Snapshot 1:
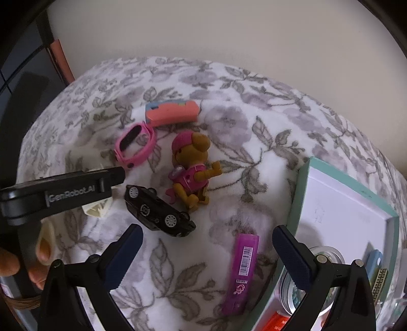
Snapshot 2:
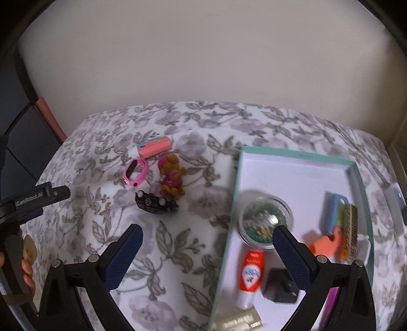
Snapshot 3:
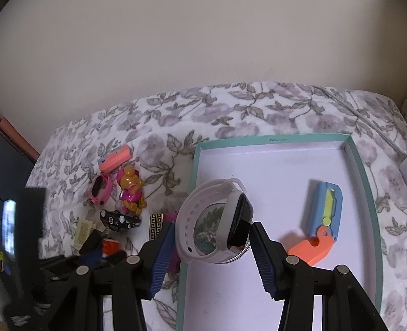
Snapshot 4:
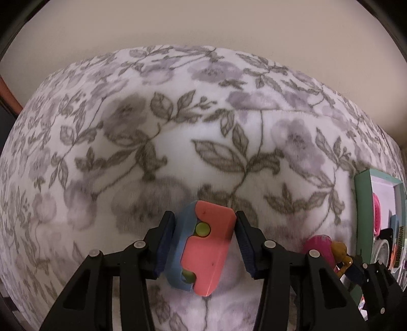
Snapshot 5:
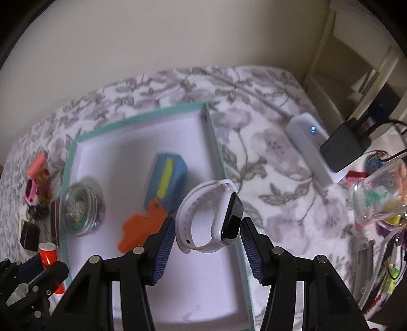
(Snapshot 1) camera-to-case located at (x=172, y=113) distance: 18.0 centimetres
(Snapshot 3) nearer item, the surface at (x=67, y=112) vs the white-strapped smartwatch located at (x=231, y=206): the white-strapped smartwatch located at (x=231, y=206)
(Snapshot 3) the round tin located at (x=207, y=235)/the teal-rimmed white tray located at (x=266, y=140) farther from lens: the teal-rimmed white tray
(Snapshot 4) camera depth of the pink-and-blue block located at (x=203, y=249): 9.7 centimetres
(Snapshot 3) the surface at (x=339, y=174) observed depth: 19.8 centimetres
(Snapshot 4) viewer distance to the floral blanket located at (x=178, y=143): 14.8 centimetres
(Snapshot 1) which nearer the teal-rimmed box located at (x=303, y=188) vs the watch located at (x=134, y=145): the teal-rimmed box
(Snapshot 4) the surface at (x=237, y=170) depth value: 14.1 centimetres
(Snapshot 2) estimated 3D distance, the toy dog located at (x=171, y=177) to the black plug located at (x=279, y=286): 21.2 centimetres
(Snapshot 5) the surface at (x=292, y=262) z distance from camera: 6.3 centimetres
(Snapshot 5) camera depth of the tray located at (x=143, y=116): 20.3 centimetres
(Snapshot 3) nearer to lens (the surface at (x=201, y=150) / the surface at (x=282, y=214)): the surface at (x=282, y=214)
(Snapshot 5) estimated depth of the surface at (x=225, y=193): 10.9 centimetres
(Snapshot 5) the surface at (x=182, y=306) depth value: 13.2 centimetres
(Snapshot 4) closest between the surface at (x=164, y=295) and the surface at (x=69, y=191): the surface at (x=164, y=295)
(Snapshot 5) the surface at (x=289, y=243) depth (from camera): 15.8 centimetres
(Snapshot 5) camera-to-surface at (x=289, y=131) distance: 21.0 centimetres
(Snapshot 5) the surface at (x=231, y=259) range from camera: 15.3 centimetres
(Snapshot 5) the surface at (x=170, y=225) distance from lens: 10.9 centimetres
